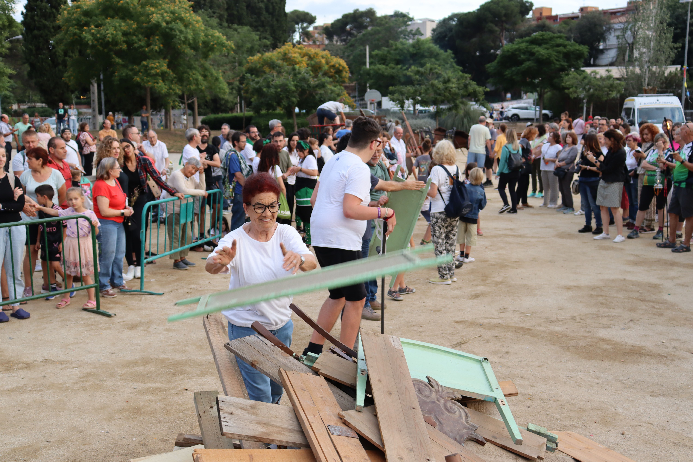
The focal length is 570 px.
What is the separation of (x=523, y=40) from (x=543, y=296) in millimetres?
45397

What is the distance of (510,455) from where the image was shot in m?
3.09

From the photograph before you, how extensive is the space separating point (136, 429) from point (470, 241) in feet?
18.8

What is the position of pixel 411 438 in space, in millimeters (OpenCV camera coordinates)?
(306, 973, 2686)

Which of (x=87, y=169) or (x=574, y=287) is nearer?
(x=574, y=287)

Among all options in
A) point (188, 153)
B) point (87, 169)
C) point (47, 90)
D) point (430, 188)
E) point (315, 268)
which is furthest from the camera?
point (47, 90)

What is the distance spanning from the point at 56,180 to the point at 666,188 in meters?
9.31

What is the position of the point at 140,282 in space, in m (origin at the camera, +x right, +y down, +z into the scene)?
(-2.59, 0.65, 7.20)

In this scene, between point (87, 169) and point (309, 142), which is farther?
point (87, 169)

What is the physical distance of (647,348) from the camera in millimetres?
5445

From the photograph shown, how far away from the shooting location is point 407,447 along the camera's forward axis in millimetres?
2637

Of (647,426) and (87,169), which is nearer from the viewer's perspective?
(647,426)

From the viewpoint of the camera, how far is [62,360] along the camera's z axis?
16.6ft

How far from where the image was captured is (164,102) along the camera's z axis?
33.2 meters

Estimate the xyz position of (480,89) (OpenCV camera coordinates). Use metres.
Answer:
(7.65, -8.04, 32.59)

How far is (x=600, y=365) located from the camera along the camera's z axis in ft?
16.6

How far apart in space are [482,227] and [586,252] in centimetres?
261

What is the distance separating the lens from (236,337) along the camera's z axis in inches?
131

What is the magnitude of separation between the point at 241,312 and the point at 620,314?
4.82 meters

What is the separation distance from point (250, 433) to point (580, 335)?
13.8 feet

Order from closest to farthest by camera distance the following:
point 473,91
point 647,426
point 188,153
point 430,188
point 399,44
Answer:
1. point 647,426
2. point 430,188
3. point 188,153
4. point 473,91
5. point 399,44

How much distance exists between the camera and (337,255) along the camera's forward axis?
4.63 metres

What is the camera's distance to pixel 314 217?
470 centimetres
